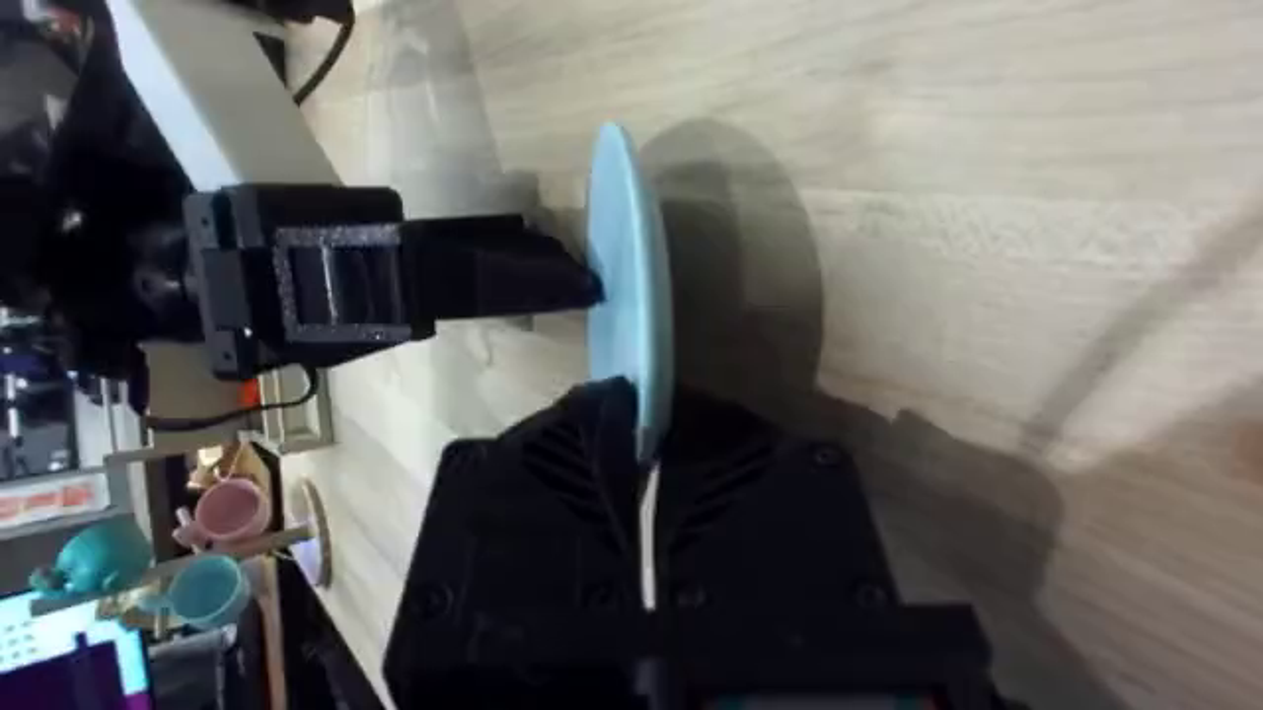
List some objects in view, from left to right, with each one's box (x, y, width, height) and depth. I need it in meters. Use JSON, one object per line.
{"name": "teal teapot", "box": [30, 517, 122, 81], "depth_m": 0.560}
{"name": "pink mug", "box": [174, 479, 98, 71], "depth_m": 0.664}

